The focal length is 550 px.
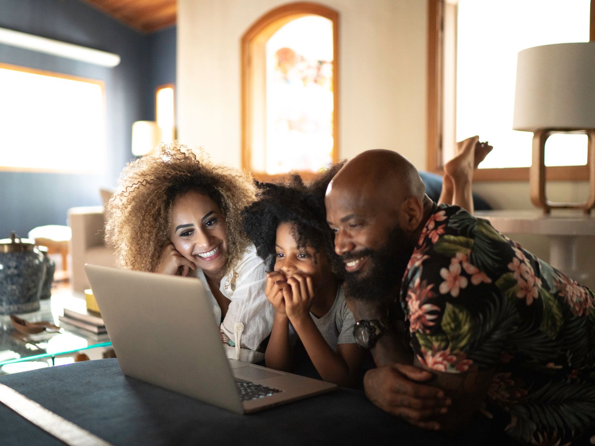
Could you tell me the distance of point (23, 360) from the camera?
1614mm

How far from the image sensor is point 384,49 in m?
3.88

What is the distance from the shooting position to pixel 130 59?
24.5 feet

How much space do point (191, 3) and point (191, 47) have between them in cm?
40

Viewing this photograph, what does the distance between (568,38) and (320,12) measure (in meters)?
1.79

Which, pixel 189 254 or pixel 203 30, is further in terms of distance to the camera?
pixel 203 30

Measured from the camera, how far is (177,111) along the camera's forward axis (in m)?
6.75

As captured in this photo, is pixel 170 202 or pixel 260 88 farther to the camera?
pixel 260 88

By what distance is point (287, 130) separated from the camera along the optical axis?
503 centimetres

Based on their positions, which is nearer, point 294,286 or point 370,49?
point 294,286

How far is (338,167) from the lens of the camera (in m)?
1.29

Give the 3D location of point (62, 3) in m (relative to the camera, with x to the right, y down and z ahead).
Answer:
(-2.85, -2.66, 6.71)

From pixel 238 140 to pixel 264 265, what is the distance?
3713mm

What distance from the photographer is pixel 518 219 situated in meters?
2.12

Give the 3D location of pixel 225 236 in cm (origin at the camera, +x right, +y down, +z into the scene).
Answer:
(-21, 4, 162)

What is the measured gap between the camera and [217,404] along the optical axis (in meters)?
0.93

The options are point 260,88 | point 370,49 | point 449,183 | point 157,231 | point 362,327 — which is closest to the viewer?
point 362,327

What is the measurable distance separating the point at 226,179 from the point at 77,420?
96 centimetres

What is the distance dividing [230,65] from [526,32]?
259cm

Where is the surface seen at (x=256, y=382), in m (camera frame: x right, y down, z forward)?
(-0.08, 0.31, 1.07)

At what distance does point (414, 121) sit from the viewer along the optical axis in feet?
12.2

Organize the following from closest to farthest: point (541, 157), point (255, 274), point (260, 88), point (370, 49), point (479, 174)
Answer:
1. point (255, 274)
2. point (541, 157)
3. point (479, 174)
4. point (370, 49)
5. point (260, 88)

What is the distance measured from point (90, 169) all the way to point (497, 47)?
214 inches
